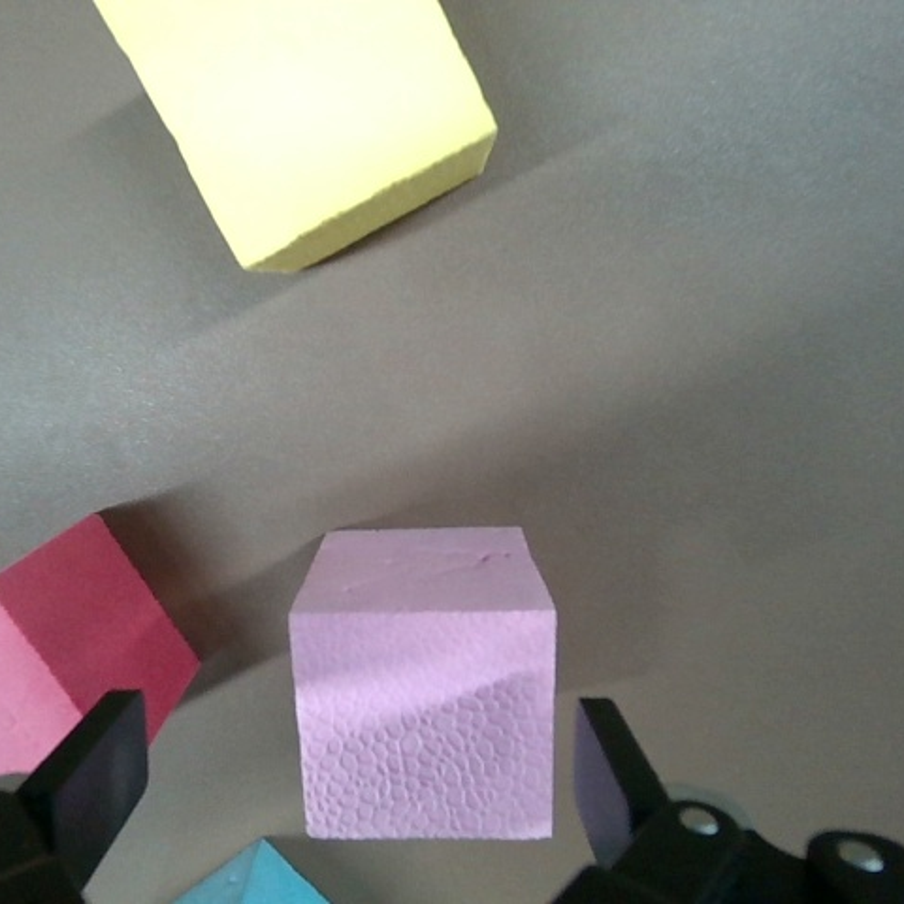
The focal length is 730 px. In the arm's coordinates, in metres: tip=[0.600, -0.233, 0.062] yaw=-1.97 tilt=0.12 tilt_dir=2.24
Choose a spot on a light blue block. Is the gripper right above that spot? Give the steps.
Light blue block: pixel (257, 876)
Where the gripper would land: (364, 720)
Gap right in the image ≈ -0.044 m
Gap up in the image ≈ -0.088 m
Image right, in the arm's axes = (cos(yaw), sin(yaw)) = (cos(-1.97), sin(-1.97)) = (-0.389, -0.921)
Image up, in the arm's axes = (-sin(yaw), cos(yaw)) = (0.921, -0.389)
Move = gap right * image right + gap up * image up = -0.044 * (-0.389, -0.921) + (-0.088) * (0.921, -0.389) = (-0.064, 0.075) m
Target = tip + move = (0.600, -0.233) + (-0.064, 0.075) = (0.536, -0.158) m
Distance to move = sqrt((-0.064)^2 + 0.075^2) = 0.099 m
Lined up (within 0.02 m)? 0.099 >= 0.02, so no
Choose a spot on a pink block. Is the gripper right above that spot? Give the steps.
Pink block: pixel (424, 629)
Where the gripper would land: (364, 720)
Gap right in the image ≈ 0.015 m
Gap up in the image ≈ 0.023 m
Image right, in the arm's axes = (cos(yaw), sin(yaw)) = (cos(-1.97), sin(-1.97)) = (-0.389, -0.921)
Image up, in the arm's axes = (-sin(yaw), cos(yaw)) = (0.921, -0.389)
Move = gap right * image right + gap up * image up = 0.015 * (-0.389, -0.921) + 0.023 * (0.921, -0.389) = (0.015, -0.023) m
Target = tip + move = (0.600, -0.233) + (0.015, -0.023) = (0.615, -0.256) m
Distance to move = sqrt(0.015^2 + (-0.023)^2) = 0.027 m
Lined up (within 0.02 m)? 0.027 >= 0.02, so no
